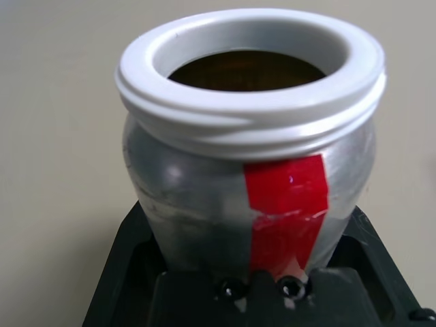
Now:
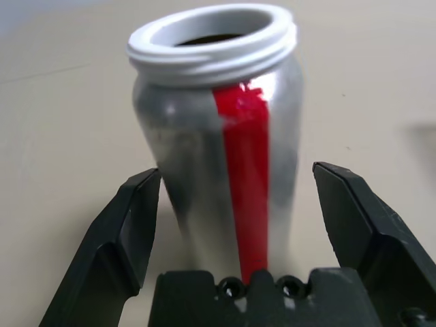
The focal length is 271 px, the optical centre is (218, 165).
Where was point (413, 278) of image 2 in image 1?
on the gripper
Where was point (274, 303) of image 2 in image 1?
on the gripper
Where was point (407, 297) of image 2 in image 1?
on the gripper
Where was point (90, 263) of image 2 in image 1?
on the gripper
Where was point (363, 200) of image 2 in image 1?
on the gripper
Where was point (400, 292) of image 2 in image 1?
on the gripper
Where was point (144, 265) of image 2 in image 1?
on the gripper
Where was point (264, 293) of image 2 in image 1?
on the gripper
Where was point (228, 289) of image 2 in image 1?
on the gripper
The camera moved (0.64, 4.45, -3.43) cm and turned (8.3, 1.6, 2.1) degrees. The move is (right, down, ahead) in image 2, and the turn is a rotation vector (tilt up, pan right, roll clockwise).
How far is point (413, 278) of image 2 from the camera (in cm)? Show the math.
Same point in image 1: it moves with the camera, so can't triangulate
Depth ≈ 6.7 cm
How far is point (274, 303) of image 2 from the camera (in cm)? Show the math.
Same point in image 1: it moves with the camera, so can't triangulate
Depth ≈ 5.7 cm
